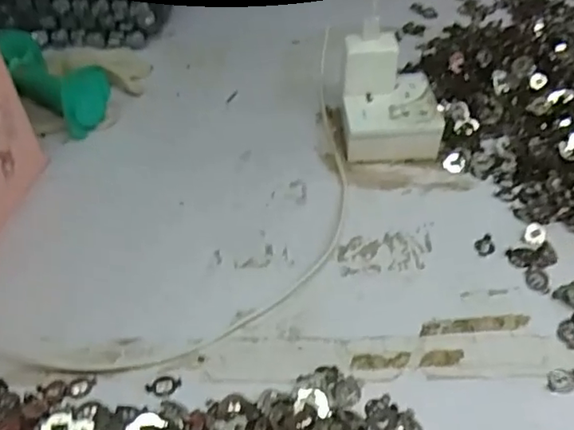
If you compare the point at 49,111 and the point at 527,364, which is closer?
the point at 527,364

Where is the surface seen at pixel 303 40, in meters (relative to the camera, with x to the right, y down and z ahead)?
(0.020, -0.212, 0.695)

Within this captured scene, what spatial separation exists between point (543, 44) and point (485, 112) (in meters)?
0.156

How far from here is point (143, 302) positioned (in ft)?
1.411

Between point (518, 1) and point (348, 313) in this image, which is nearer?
point (348, 313)

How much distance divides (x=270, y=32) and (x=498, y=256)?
408 millimetres

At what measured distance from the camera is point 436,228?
0.484 m

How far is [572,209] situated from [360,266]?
196 millimetres

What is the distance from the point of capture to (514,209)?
49.7cm

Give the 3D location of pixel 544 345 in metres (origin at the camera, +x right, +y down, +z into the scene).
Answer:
(0.180, 0.092, 0.401)

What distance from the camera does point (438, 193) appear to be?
1.688 ft

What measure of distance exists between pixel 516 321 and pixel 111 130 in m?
0.421

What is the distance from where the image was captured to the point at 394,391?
380mm

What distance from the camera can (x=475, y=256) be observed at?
0.461m

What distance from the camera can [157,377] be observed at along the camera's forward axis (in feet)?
1.280

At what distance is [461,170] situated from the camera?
1.754 ft

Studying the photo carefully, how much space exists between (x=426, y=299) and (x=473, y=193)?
0.436 ft

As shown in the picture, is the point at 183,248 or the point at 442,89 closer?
the point at 183,248

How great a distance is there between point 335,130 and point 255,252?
0.177 meters

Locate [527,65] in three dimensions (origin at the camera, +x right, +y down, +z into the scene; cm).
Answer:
(25.9, -16.1, 61.7)

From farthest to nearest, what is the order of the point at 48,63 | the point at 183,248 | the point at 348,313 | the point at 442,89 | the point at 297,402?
the point at 48,63 → the point at 442,89 → the point at 183,248 → the point at 348,313 → the point at 297,402

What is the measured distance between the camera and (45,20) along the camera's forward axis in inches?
27.36

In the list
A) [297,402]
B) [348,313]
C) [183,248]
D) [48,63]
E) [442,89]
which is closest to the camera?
[297,402]
